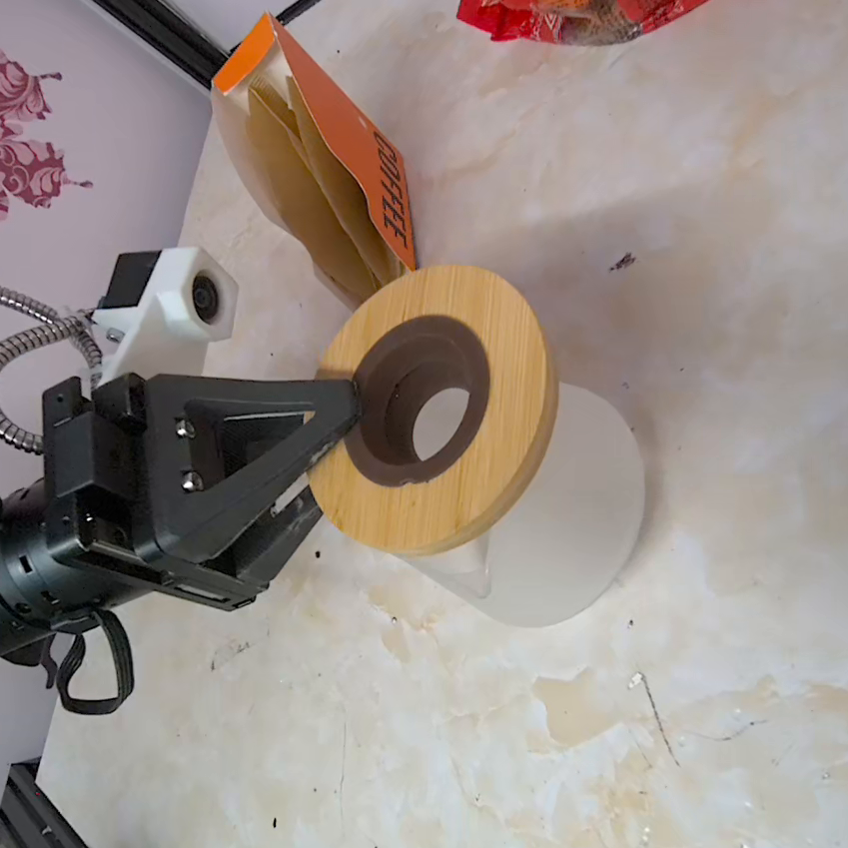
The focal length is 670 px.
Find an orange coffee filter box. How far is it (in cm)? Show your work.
Pixel: (323, 173)
Opposite edges: (262, 210), (367, 119)
Apparent size = √((367 − 262)² + (210 − 119)²) = 139 px
Actual size ≈ 8.6 cm
Distance from the camera = focal length × actual size ÷ apparent size = 670 × 8.6 ÷ 139 = 41.5 cm
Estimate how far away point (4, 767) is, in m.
0.684
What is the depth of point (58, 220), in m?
0.672
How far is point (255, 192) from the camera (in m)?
0.393
